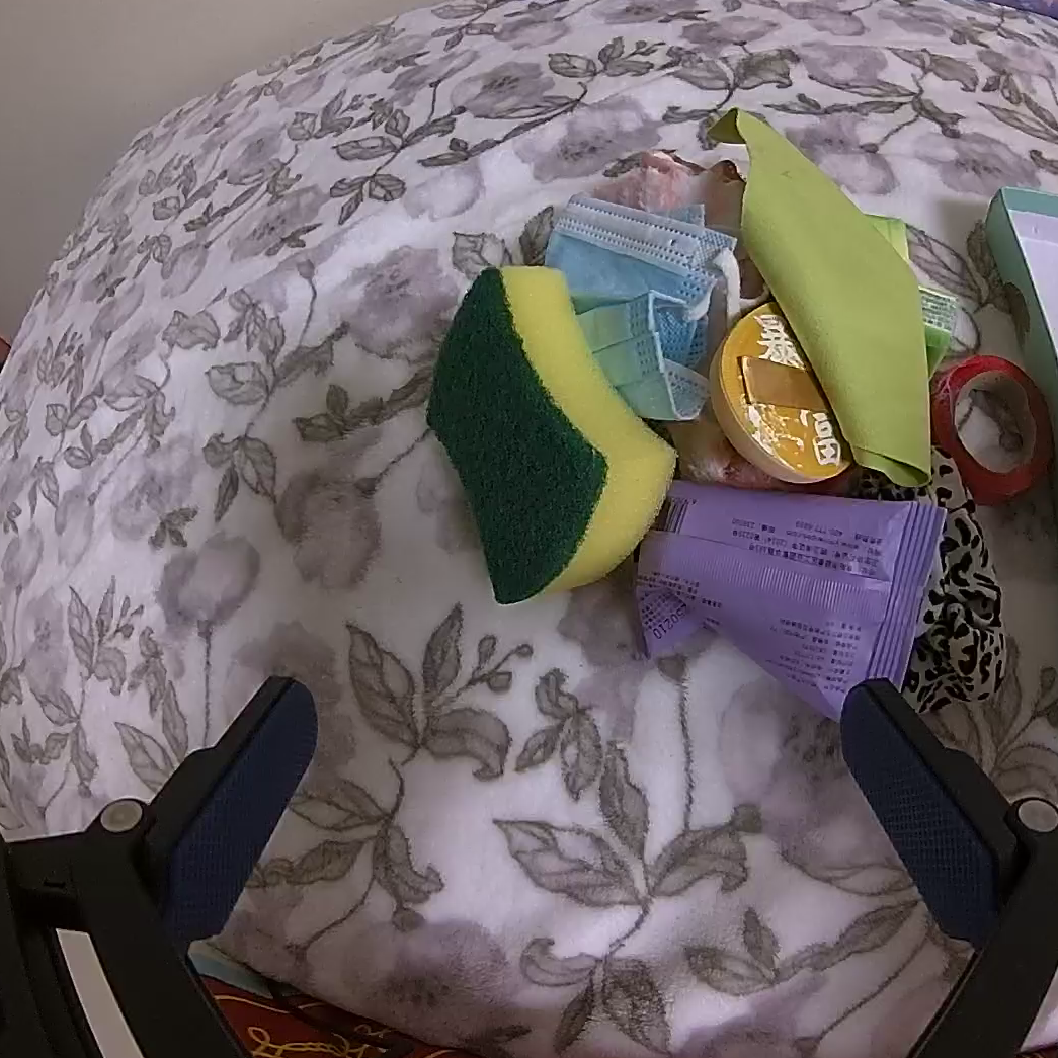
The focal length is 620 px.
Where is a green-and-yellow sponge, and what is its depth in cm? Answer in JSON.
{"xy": [563, 474], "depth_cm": 16.6}
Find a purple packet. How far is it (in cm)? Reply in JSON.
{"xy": [816, 584], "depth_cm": 15.2}
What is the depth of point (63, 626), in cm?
27.1
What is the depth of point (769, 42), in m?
0.30
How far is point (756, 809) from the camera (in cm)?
17.7
